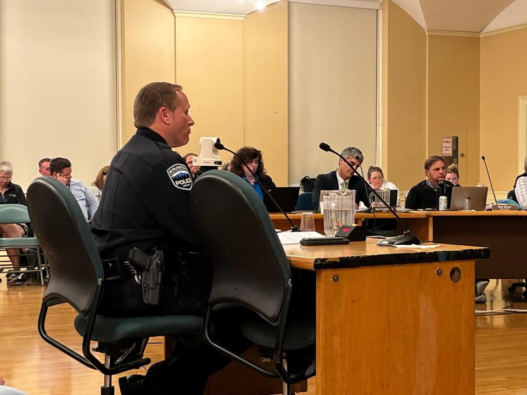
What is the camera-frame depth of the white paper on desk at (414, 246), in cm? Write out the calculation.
Edges: (396, 247), (439, 245)
Real size across the view ≈ 13.7 cm
Apparent size = √((439 − 396)² + (247 − 245)²) = 43 px
Focal length ≈ 670 px
Distance = focal length × real size ÷ apparent size = 670 × 13.7 ÷ 43 = 213.5 cm
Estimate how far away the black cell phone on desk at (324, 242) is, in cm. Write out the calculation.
Edges: (299, 242), (349, 240)
Real size across the view ≈ 15.9 cm
Apparent size = √((349 − 299)² + (242 − 240)²) = 50 px
Distance = focal length × real size ÷ apparent size = 670 × 15.9 ÷ 50 = 213.1 cm
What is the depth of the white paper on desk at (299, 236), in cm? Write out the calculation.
Edges: (278, 238), (323, 235)
Real size across the view ≈ 15.6 cm
Apparent size = √((323 − 278)² + (238 − 235)²) = 45 px
Distance = focal length × real size ÷ apparent size = 670 × 15.6 ÷ 45 = 232.3 cm
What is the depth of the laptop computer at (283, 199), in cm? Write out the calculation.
Edges: (263, 199), (297, 199)
Real size across the view ≈ 25.2 cm
Apparent size = 297 − 263 = 34 px
Distance = focal length × real size ÷ apparent size = 670 × 25.2 ÷ 34 = 496.6 cm
